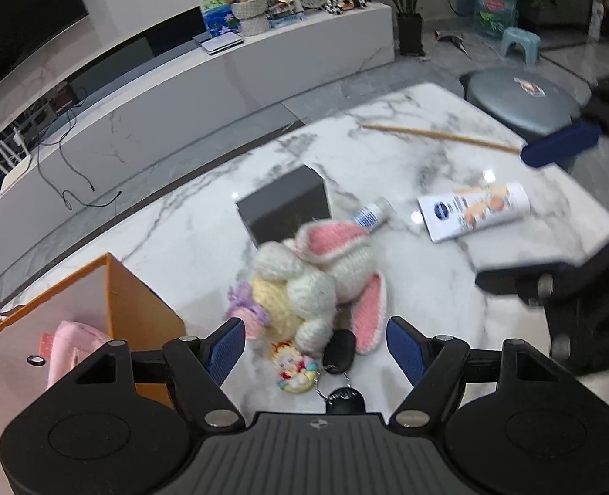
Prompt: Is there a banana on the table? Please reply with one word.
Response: No

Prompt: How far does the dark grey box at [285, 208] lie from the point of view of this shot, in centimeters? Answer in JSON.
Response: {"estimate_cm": 26}

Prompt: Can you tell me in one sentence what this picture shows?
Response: A gripper reaches over a white marble-patterned table holding a plush bunny with pink ears, a dark box, a white tube, a thin wooden stick and a cardboard box.

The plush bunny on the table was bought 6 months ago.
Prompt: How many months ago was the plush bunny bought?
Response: 6 months ago

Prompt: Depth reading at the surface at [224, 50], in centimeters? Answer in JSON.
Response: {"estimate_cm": 104}

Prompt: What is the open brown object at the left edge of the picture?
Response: It is an open cardboard box with something pink inside.

